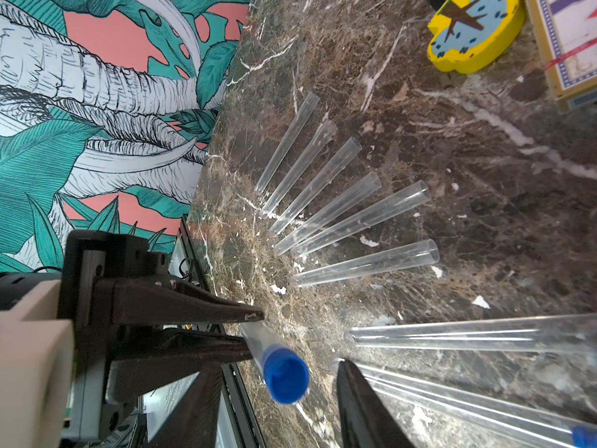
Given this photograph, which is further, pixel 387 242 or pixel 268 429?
pixel 268 429

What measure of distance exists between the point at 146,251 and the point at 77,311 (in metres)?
0.056

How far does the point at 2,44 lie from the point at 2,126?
0.140 meters

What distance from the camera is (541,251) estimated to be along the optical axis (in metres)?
0.145

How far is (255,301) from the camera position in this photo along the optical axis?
13.53 inches

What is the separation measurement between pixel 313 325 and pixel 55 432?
211 mm

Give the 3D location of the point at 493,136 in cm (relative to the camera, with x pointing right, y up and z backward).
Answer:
(12.0, 5.1, -17.1)

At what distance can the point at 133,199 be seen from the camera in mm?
635

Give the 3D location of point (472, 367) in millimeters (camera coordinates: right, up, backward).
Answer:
(101, -79, -156)

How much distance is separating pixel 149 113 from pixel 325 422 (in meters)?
0.672

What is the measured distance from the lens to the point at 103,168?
0.573 meters

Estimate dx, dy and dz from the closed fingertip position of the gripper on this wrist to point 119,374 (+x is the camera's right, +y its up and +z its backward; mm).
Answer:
(-77, -14, -17)

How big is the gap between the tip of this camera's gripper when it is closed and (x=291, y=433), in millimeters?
215

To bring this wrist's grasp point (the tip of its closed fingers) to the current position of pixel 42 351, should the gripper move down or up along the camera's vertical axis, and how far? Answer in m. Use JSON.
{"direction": "up", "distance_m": 0.023}

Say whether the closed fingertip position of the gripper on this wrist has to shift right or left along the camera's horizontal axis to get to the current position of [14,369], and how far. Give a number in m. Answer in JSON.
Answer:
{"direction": "left", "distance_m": 0.056}

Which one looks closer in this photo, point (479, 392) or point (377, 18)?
point (479, 392)

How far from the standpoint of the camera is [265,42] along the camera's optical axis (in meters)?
0.467

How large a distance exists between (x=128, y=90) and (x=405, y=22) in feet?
1.915

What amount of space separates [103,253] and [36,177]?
630 mm

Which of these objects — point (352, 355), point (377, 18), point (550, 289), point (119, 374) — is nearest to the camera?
point (119, 374)

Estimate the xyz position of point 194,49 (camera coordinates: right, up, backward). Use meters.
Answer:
(-0.250, 0.388, -0.585)

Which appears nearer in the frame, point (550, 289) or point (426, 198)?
point (550, 289)

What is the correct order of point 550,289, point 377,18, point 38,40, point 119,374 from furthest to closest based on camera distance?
point 38,40, point 377,18, point 550,289, point 119,374

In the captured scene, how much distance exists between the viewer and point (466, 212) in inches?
6.85

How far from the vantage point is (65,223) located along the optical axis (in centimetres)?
57.3

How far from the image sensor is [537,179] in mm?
152

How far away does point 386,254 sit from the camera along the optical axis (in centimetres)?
20.6
